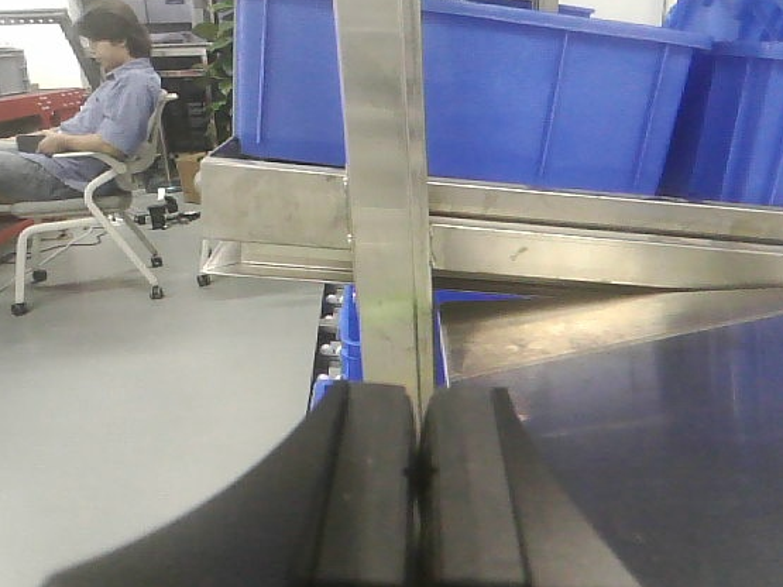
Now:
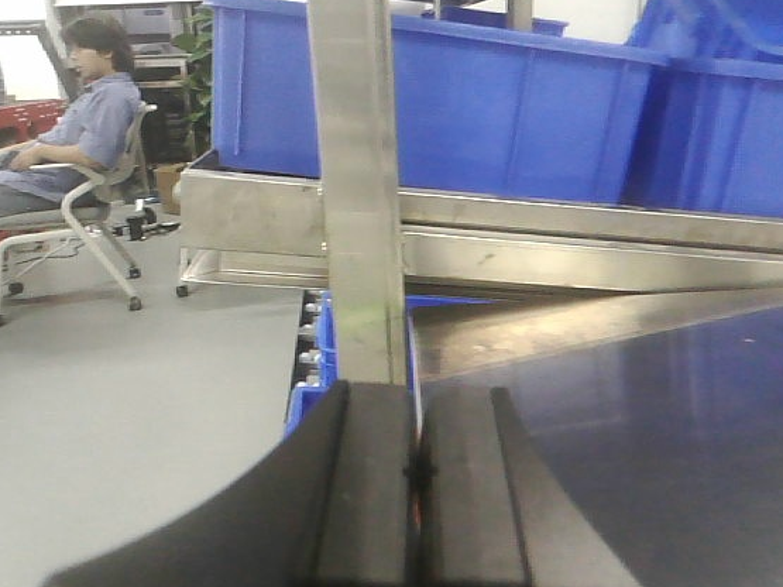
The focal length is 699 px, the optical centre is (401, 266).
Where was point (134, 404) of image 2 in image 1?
[155, 393]
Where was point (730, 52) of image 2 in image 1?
[778, 35]
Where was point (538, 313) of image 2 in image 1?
[573, 311]
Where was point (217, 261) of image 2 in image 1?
[238, 253]
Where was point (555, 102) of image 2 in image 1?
[591, 88]
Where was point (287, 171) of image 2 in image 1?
[310, 159]
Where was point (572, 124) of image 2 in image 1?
[608, 111]
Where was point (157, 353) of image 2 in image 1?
[178, 342]
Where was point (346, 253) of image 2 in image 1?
[371, 245]
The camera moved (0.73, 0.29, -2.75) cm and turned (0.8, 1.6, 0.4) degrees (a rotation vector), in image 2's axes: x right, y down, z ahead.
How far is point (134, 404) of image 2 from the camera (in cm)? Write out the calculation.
Match in image 1: (155, 393)
Lens distortion: small
Without the rotation = (155, 393) rotated by (-0.8, -1.6, -0.4) degrees = (133, 406)
Disparity in y = 406 − 404 = 2 px, too small to triangulate
Estimated depth ≈ 211.6 cm
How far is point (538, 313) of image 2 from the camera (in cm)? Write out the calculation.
Match in image 1: (573, 311)
Lens distortion: small
Without the rotation = (573, 311) rotated by (-0.8, -1.6, -0.4) degrees = (553, 319)
Disparity in x = 553 − 538 = 15 px
Pixels from centre = 553 − 401 = 152 px
Depth = (focal length × move right − pixels from centre × move ahead) / disparity = (699 × 0.73 − 152 × (-2.75)) / 15 = (510.27 − (-418)) / 15 = 928.27 / 15 = 61.9 cm
